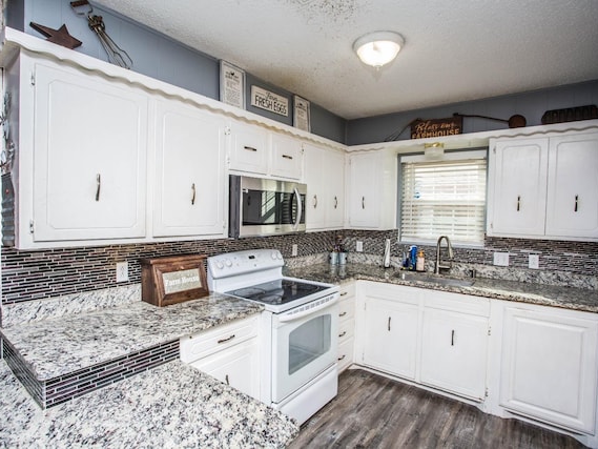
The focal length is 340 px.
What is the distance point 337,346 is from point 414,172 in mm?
1973

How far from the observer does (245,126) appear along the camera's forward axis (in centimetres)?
236

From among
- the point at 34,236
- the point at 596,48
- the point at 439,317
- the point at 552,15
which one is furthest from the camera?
the point at 439,317

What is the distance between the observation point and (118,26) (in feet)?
6.08

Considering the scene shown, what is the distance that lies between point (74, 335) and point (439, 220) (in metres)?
3.17

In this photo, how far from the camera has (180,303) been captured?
2.00 m

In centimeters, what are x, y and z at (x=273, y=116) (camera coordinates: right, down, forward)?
(-22, -93, 289)

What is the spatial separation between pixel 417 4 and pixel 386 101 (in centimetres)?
150

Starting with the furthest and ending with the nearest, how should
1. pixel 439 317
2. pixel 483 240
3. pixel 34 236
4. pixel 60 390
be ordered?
pixel 483 240, pixel 439 317, pixel 34 236, pixel 60 390

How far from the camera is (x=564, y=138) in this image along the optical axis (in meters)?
2.53

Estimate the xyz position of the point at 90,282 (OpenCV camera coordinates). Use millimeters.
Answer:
(-1136, 315, 1815)

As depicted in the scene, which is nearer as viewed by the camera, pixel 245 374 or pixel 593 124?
pixel 245 374

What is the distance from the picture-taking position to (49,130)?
4.74 feet

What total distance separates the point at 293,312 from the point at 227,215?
771mm

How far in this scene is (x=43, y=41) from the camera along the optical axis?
1.38 metres

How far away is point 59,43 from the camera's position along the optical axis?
156 cm

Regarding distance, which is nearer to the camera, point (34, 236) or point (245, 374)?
point (34, 236)

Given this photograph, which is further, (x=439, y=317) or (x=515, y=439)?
(x=439, y=317)

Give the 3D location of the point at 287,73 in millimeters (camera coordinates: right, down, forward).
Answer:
(-91, -1161, 2594)

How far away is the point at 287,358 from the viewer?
2.16 m

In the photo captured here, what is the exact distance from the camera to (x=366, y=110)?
3.50 m

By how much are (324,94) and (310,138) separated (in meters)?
0.45

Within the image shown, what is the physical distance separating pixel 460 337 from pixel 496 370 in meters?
0.31
